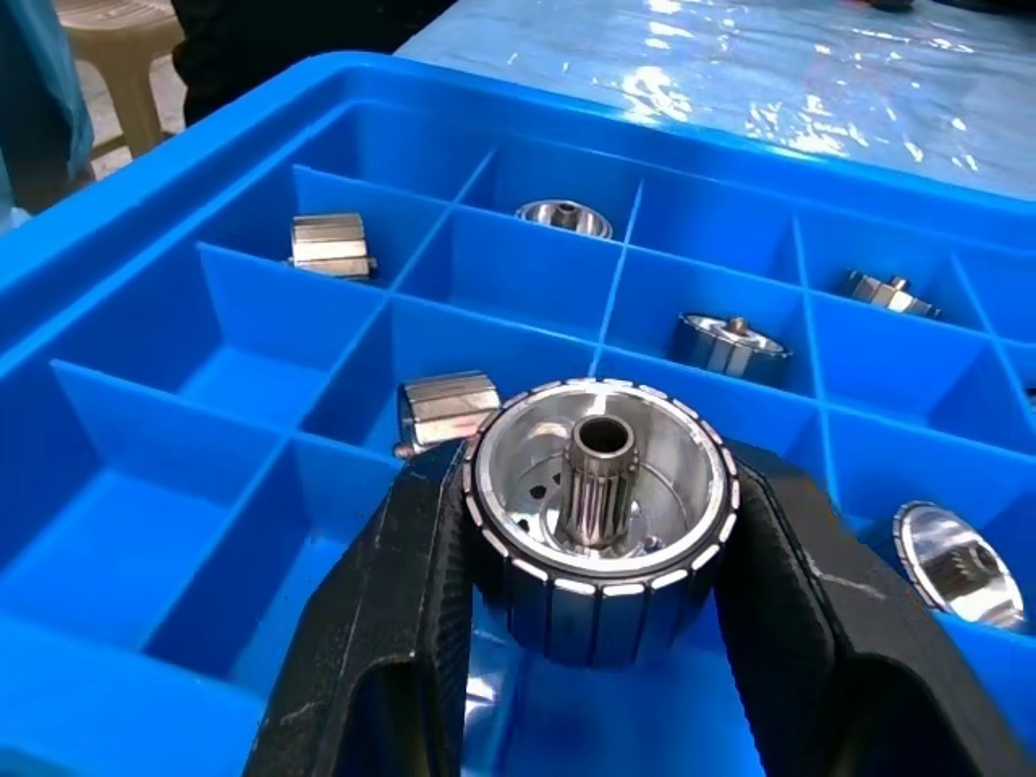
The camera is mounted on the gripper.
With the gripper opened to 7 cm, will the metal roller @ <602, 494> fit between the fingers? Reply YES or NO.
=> YES
